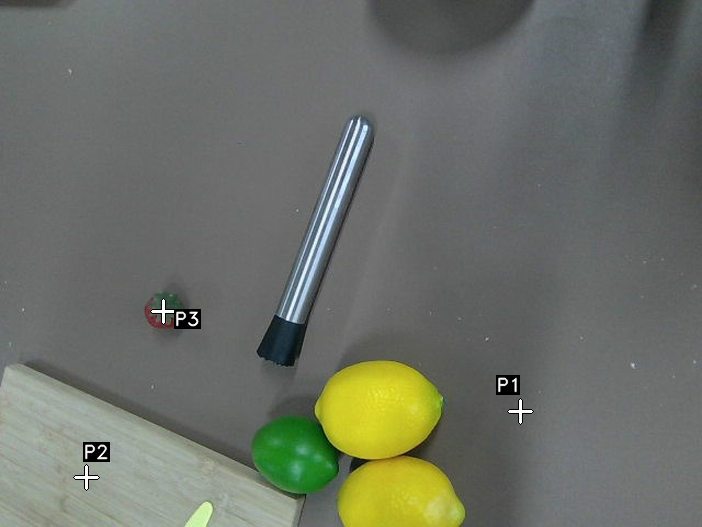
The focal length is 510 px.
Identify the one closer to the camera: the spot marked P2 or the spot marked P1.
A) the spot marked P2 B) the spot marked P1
B)

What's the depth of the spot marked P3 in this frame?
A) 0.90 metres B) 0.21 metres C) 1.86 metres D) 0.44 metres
D)

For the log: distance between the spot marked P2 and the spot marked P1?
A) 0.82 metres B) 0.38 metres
B)

